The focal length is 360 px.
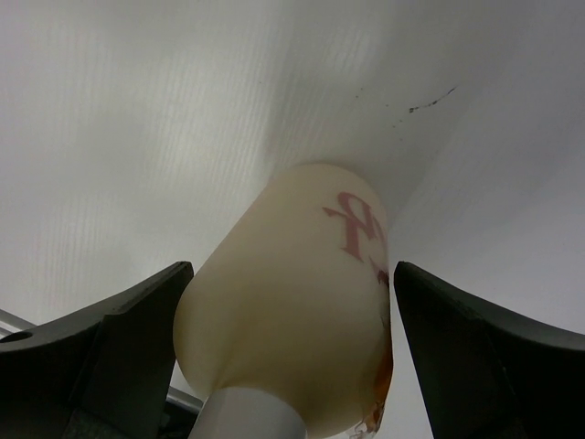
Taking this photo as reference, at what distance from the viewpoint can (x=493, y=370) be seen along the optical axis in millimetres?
75

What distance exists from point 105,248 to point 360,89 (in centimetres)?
20.8

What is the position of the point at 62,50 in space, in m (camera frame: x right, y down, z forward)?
(-0.132, -0.097, 0.199)

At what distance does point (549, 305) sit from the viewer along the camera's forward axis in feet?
0.684

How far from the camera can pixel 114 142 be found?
21.9cm

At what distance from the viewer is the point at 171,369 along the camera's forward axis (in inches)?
4.92

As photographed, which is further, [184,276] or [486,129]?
[486,129]

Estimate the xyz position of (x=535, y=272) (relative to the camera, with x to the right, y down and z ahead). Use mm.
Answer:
(136, 28, 201)

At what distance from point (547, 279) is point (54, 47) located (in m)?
0.308

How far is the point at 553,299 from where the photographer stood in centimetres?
20.6

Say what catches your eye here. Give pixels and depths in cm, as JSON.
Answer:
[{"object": "bottle", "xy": [292, 302], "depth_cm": 9.7}]

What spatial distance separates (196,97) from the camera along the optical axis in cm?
19.6

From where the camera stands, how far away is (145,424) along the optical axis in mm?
104

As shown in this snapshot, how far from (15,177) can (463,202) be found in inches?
11.50

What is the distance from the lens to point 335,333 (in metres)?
0.097

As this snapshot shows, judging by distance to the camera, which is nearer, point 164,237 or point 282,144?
point 282,144

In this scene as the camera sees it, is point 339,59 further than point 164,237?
No

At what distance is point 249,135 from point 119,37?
8.6 centimetres
